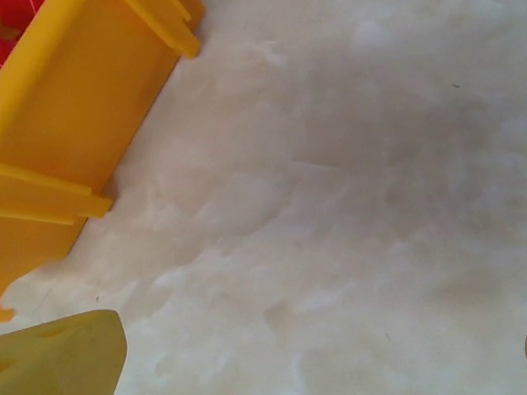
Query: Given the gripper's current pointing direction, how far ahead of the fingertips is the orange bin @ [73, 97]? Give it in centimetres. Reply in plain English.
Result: Projected onto the approach axis, the distance from the fingertips to the orange bin @ [73, 97] comes to 8.5 cm.
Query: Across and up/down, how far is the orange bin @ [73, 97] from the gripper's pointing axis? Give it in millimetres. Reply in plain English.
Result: The sideways and vertical offset from the gripper's axis to the orange bin @ [73, 97] is 96 mm to the left and 31 mm up.
